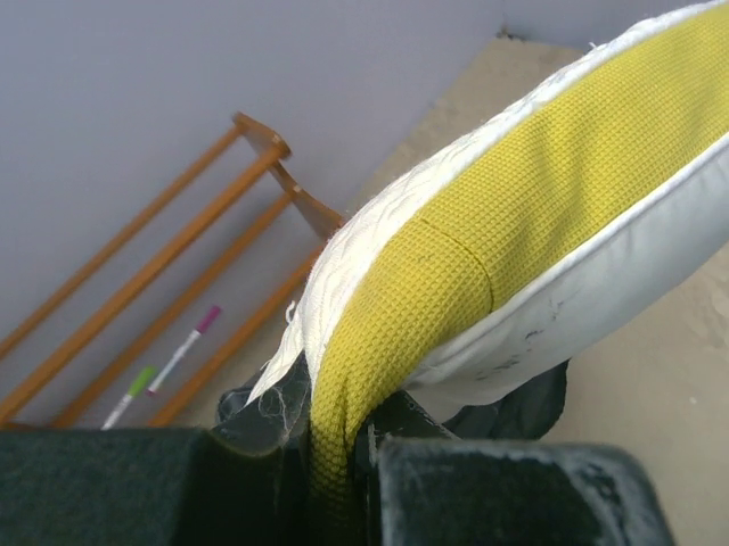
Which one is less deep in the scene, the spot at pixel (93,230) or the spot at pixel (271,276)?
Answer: The spot at pixel (93,230).
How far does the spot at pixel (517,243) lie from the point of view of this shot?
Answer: Around 100 millimetres.
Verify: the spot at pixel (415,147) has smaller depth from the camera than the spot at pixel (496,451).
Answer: No.
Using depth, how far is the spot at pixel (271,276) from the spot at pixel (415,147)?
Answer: Around 394 millimetres.
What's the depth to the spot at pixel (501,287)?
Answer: Around 101 millimetres.
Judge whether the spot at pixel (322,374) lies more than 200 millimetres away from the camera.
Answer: No.
